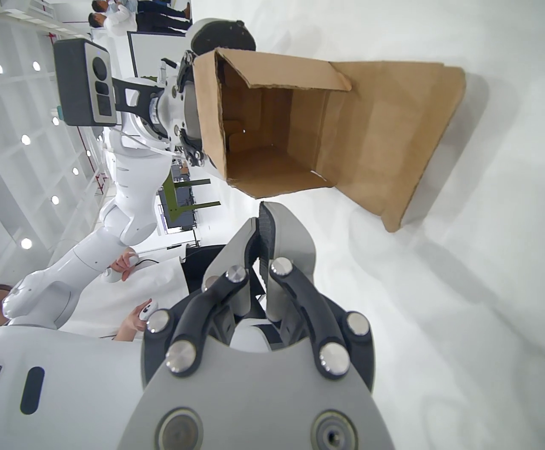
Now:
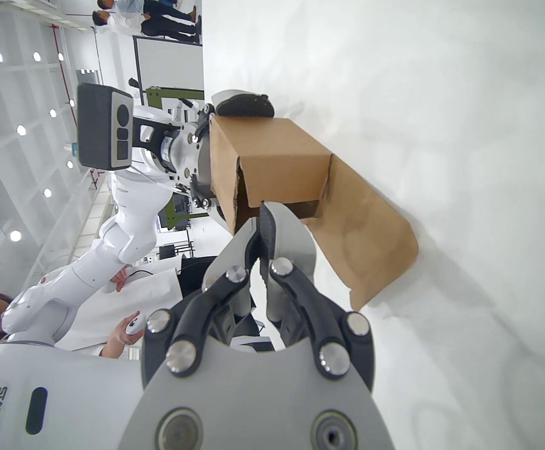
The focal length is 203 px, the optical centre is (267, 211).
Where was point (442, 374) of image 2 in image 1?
[476, 275]
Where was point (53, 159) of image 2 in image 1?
[58, 165]
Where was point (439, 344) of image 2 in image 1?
[468, 234]
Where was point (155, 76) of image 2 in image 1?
[151, 71]
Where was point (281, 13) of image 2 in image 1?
out of view
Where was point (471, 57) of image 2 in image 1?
out of view
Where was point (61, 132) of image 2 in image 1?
[65, 139]
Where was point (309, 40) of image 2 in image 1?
out of view
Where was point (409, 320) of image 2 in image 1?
[426, 218]
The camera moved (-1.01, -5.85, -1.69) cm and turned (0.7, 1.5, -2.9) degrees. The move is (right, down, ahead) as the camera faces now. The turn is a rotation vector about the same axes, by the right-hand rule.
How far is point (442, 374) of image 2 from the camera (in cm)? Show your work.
Same point in image 1: (476, 275)
Lens distortion: too large to triangulate
Depth by eye ≈ 10.0 cm
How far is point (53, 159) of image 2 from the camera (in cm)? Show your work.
Same point in image 1: (58, 165)
Lens distortion: too large to triangulate
Depth by eye ≈ 439.4 cm
